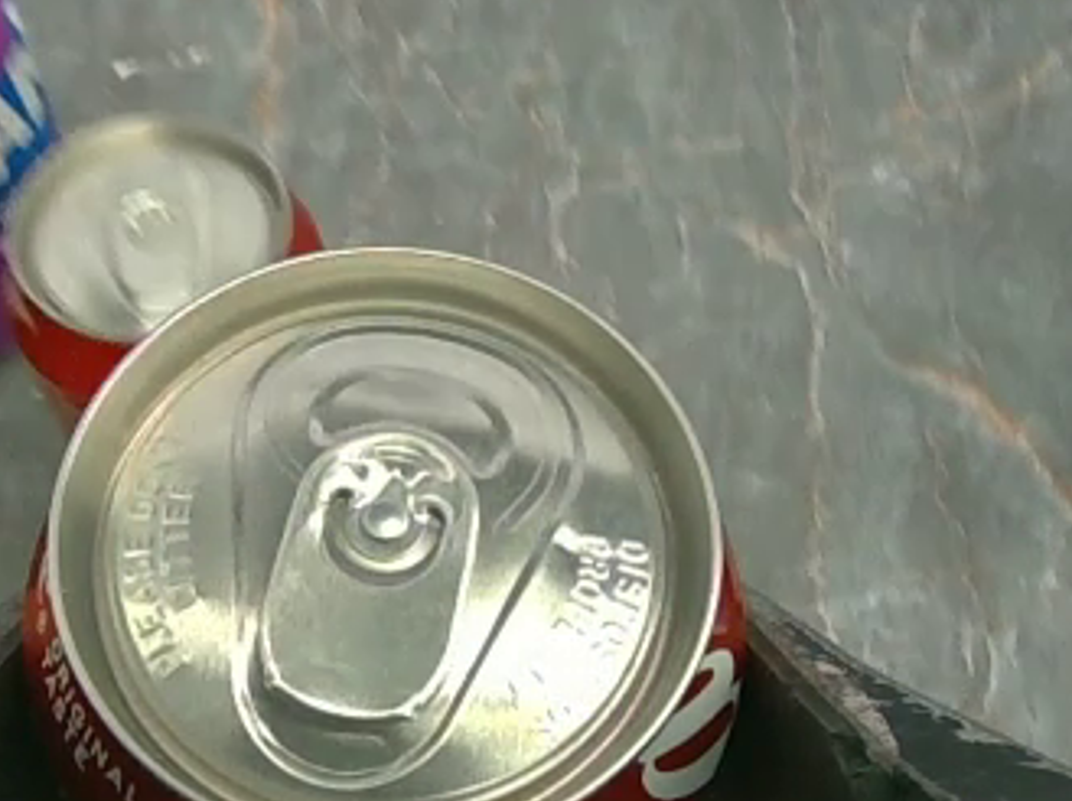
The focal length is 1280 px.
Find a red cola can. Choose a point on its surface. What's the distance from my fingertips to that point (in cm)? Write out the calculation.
Where the fingertips would meet: pixel (387, 595), depth ≈ 14.9 cm
Red cola can: pixel (379, 600), depth ≈ 9.9 cm
Forward = object depth − fingertip depth = 9.9 − 14.9 = -5.0 cm
Right of the fingertips ≈ 0.0 cm
Down from the fingertips ≈ -0.6 cm
Total distance = √(forward² + right² + down²) = √((-5.0)² + 0.0² + (-0.6)²) = 5.0 cm
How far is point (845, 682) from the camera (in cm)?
10.5
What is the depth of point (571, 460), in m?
0.108
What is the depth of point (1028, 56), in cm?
41.9
